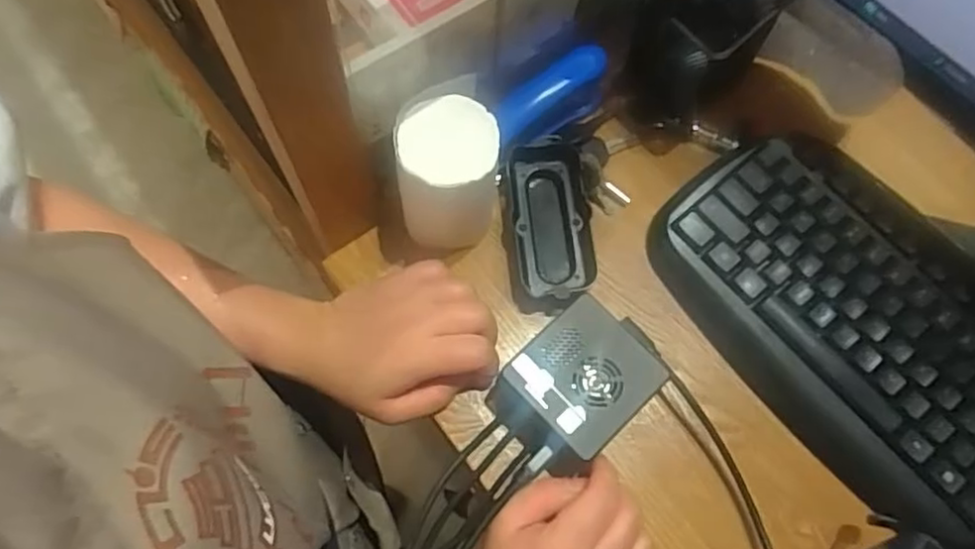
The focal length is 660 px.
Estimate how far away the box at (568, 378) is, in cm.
40.9
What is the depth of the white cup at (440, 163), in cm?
41.9
